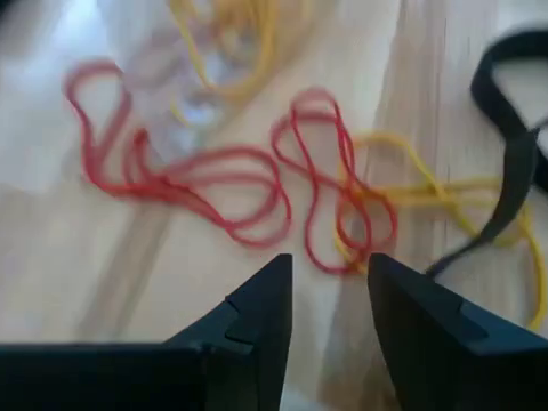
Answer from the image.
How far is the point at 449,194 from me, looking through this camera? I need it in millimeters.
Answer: Somewhere near 126 mm.
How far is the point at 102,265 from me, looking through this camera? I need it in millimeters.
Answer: Somewhere near 143 mm.
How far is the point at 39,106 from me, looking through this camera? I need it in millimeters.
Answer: Somewhere near 190 mm.
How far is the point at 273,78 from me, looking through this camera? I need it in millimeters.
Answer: Somewhere near 168 mm.
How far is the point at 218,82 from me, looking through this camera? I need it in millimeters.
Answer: Somewhere near 174 mm.
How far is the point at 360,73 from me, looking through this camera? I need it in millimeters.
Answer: Somewhere near 159 mm.
